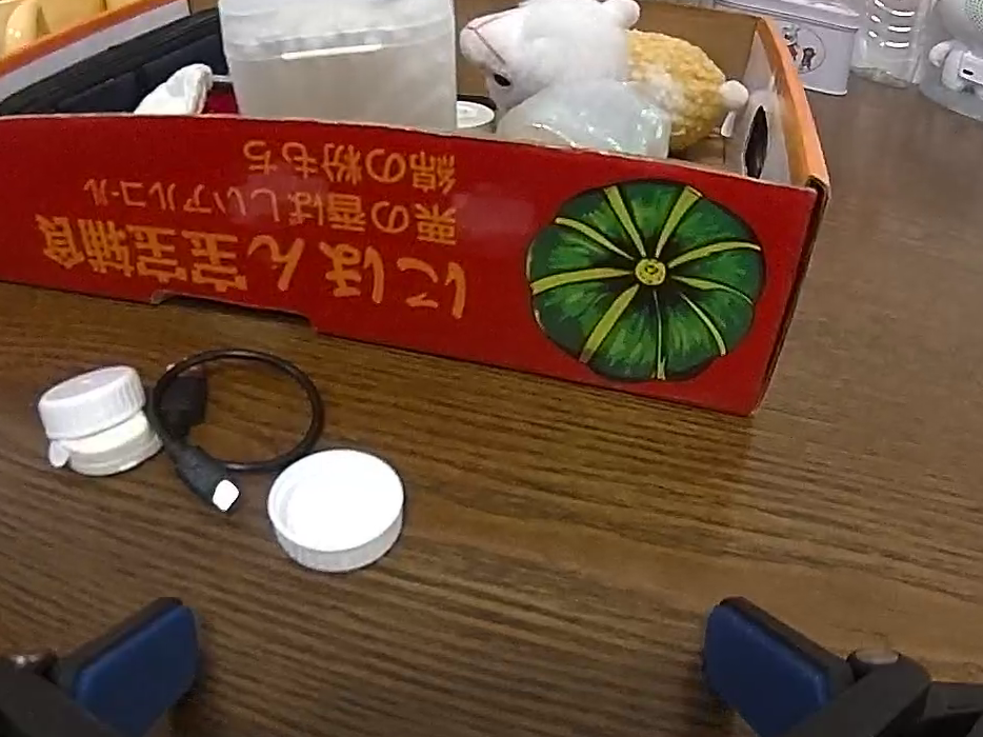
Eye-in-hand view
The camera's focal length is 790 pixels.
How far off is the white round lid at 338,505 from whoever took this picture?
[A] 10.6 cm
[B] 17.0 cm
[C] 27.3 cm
[B]
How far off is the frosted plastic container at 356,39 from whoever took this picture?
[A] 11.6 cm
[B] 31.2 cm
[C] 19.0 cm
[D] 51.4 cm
[C]
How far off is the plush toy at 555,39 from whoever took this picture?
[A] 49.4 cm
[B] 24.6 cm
[B]
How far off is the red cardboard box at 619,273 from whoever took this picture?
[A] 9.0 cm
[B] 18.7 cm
[B]
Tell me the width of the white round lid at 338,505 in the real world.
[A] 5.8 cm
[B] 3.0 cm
[B]
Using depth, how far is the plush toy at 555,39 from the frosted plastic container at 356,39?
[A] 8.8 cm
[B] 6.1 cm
[A]
